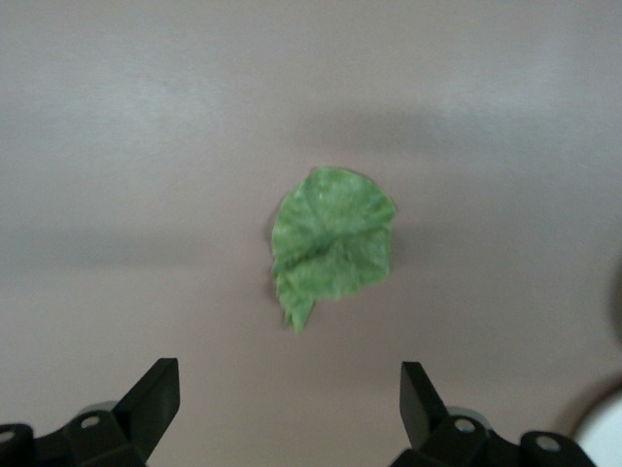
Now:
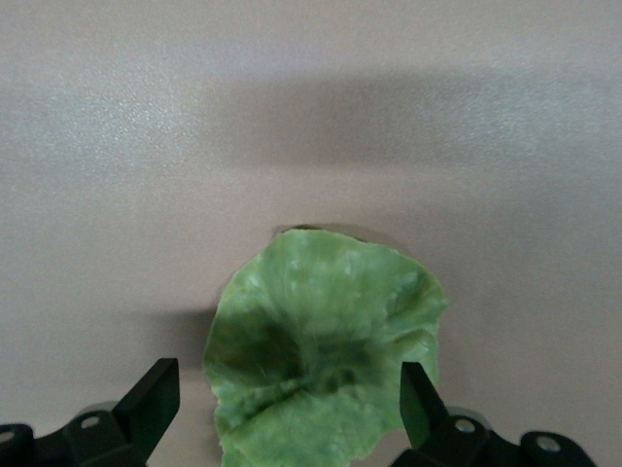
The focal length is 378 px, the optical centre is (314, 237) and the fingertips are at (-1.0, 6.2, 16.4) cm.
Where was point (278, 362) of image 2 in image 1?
[309, 236]
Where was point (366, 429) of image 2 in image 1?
[351, 278]
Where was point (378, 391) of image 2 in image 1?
[359, 256]
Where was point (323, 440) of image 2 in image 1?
[329, 279]
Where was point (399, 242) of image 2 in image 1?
[371, 179]
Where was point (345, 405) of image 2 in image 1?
[341, 262]
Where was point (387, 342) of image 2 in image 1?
[364, 230]
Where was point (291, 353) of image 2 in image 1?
[316, 232]
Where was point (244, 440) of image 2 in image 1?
[291, 273]
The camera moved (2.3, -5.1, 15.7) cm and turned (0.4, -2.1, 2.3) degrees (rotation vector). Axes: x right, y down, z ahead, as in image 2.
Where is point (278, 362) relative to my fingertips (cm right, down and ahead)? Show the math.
Same point in image 1: (309, 236)
Lens distortion: small
Corrected for the turn = (309, 236) rotated by (-0.4, 2.1, -2.3) degrees = (323, 239)
Shift in y = 239 - 362 = -123 px
Pixels from centre = 239 - 237 = 2 px
Depth = (focal length * move down - pixels from centre * move ahead) / shift = (378 * (-5.1) - 2 * 15.7) / (-123) = (-1927.8 - 31.4) / (-123) = -1959.2 / (-123) = 15.9 cm
Right of the camera = (x - centre x) * depth / focal length = (278 - 314) * 15.9 / 378 = -1.5 cm
Down from the camera = (y - centre y) * depth / focal length = (362 - 237) * 15.9 / 378 = 5.3 cm
From the fingertips = (right, down, depth) - fingertips = (-1.5, 5.3, 15.9) - (-1.0, 6.2, 16.4) = (-0.5, -0.9, -0.5) cm
Between the fingers? maybe
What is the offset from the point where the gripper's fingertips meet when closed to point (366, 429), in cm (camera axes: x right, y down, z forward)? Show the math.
Same point in image 1: (351, 278)
Lens distortion: small
Corrected for the turn = (351, 278) rotated by (-0.4, 2.1, -2.3) degrees = (367, 279)
Shift in y = 279 - 429 = -150 px
Pixels from centre = 279 - 237 = 42 px
Depth = (focal length * move down - pixels from centre * move ahead) / shift = (378 * (-5.1) - 42 * 15.7) / (-150) = (-1927.8 - 659.4) / (-150) = -2587.2 / (-150) = 17.2 cm
Right of the camera = (x - centre x) * depth / focal length = (366 - 314) * 17.2 / 378 = 2.4 cm
Down from the camera = (y - centre y) * depth / focal length = (429 - 237) * 17.2 / 378 = 8.7 cm
From the fingertips = (right, down, depth) - fingertips = (2.4, 8.7, 17.2) - (-1.0, 6.2, 16.4) = (3.4, 2.5, 0.8) cm
Between the fingers? no
